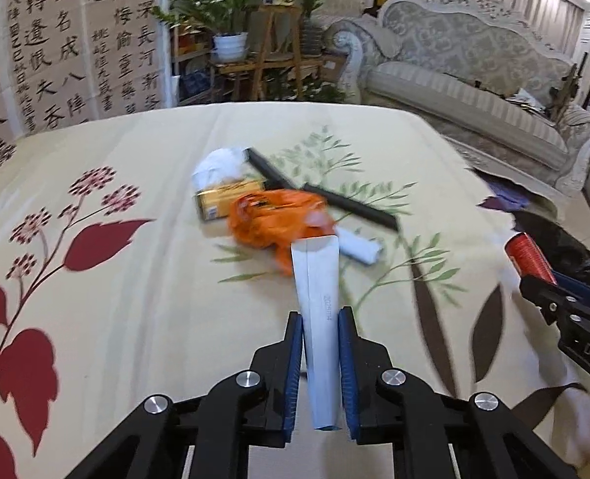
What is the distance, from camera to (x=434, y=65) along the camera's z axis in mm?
1717

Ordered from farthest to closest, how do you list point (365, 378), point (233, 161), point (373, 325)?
point (233, 161), point (373, 325), point (365, 378)

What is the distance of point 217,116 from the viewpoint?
38.4 cm

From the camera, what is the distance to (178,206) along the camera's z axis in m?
0.243

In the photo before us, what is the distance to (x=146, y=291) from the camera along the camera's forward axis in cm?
18.0

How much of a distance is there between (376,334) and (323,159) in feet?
0.659

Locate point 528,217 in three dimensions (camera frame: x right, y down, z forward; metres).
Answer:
(0.384, -0.040, 0.390)

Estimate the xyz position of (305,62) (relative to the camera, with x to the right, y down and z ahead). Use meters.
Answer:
(0.034, -0.857, 1.284)

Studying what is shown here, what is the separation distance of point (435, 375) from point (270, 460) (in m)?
0.104

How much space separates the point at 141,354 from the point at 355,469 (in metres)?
0.131

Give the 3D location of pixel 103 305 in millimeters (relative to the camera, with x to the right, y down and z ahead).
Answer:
(-129, 43, 169)

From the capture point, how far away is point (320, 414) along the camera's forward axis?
0.319 feet

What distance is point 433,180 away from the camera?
11.66 inches

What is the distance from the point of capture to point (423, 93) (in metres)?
1.401

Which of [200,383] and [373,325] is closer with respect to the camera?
[200,383]

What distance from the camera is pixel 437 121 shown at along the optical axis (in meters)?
1.474

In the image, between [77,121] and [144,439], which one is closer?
[144,439]

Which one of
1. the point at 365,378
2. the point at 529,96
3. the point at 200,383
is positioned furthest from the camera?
the point at 529,96

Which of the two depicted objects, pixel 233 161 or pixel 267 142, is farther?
pixel 267 142

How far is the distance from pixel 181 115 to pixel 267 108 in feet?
0.409

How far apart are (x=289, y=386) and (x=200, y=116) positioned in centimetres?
39.6

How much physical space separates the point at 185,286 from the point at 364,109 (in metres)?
0.384

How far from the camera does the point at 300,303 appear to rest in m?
0.129
